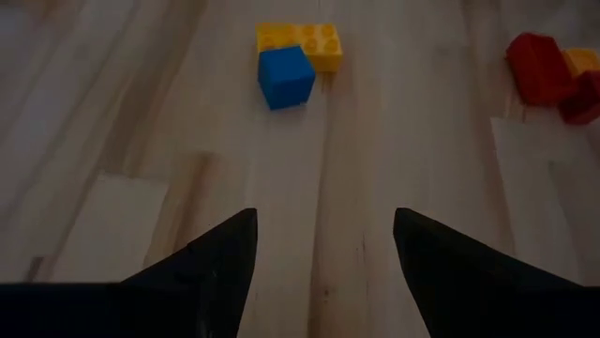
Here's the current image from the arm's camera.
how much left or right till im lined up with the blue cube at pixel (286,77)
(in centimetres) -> left: 2.1
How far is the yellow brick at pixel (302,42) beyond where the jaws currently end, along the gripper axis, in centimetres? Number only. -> 14.9
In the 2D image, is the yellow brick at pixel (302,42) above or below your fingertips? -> above
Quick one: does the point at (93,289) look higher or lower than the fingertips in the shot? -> lower
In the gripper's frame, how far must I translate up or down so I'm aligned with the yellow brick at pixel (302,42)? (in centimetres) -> up: 6.9
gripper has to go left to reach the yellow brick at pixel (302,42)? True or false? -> true
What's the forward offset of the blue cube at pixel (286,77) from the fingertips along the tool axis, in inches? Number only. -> 4.3
